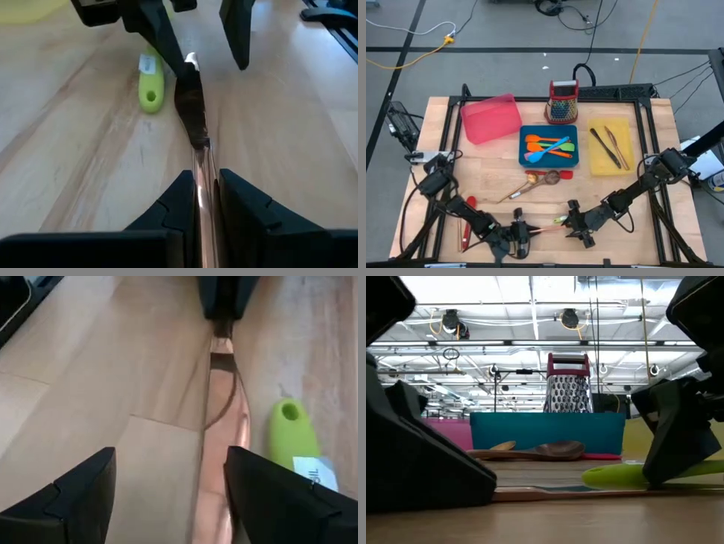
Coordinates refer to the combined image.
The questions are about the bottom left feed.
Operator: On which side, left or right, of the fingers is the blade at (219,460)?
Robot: Looks like right.
